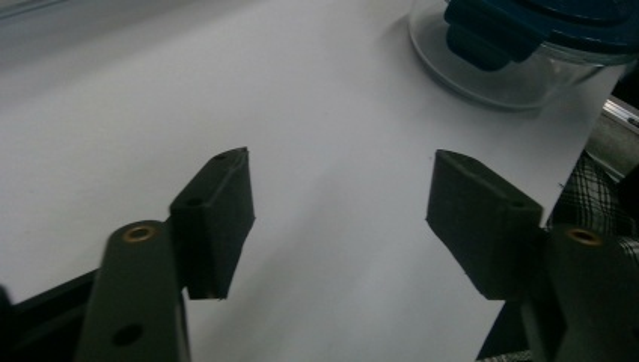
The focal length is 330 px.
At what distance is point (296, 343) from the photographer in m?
0.13

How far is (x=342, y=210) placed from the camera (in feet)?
0.54

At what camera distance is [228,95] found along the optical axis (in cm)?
19.1

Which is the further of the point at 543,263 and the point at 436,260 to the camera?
the point at 436,260

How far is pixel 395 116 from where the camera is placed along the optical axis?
0.682 ft

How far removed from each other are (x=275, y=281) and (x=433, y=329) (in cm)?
7.2

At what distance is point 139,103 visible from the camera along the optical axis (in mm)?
176

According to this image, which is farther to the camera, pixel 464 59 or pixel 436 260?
pixel 464 59

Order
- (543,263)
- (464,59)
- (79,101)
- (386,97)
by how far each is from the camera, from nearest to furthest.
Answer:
(543,263), (79,101), (386,97), (464,59)

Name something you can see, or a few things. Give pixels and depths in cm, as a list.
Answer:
- lid latch [528, 38]: 19.2 cm

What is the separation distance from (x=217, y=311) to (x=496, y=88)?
0.781ft

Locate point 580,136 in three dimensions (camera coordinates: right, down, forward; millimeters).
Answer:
(188, -32, 234)

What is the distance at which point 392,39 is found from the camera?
25.2 centimetres

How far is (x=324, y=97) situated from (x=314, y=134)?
0.106ft

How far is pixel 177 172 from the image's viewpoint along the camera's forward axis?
0.16 meters

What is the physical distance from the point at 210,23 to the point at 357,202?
0.527ft

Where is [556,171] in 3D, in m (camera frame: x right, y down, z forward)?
(0.152, -0.006, 0.208)

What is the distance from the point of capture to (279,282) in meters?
0.14
